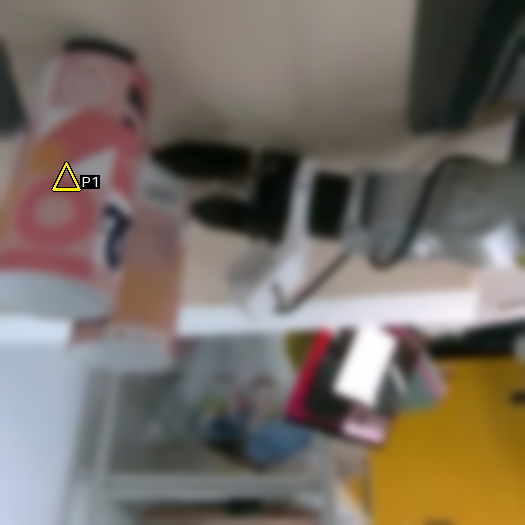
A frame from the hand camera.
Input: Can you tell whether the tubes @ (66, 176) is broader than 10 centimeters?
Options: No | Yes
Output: No
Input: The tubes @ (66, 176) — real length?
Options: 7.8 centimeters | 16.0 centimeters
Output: 16.0 centimeters
